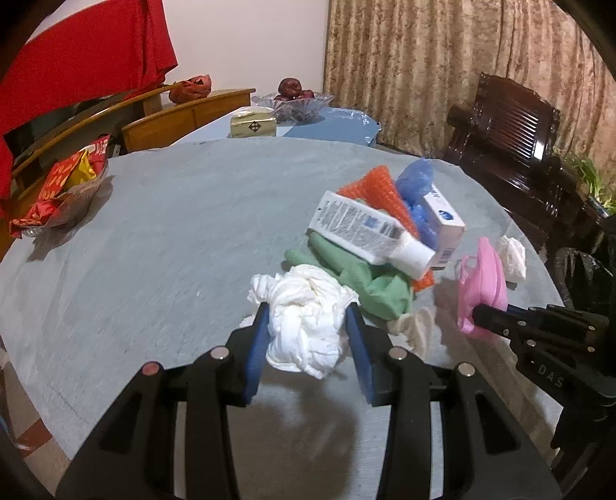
Q1. Is the mask located at [481, 277] less than 0.06 m from the camera?
A1. No.

Q2. From the camera, how far is the crumpled white tissue wad located at [308, 319]?
A2. Around 0.113 m.

Q3. Along the viewing direction, how far away is the point at [293, 214]?
A3. Around 0.301 m.

Q4. which one closer to camera, the point at [480, 137] or the grey-blue round table located at [173, 239]?
A4. The grey-blue round table located at [173, 239].

Q5. Estimate how far from the lens the point at [139, 259] is.
A5. Around 0.240 m.

Q6. Can you tell how far the point at [360, 416] is from the camera?
A6. Around 0.135 m.

Q7. Please give distance of the mask located at [481, 277] from the point at [207, 117].
A7. Around 1.406 m.

Q8. what is distance of the point at [207, 117] to the camera
A8. Around 1.085 m.

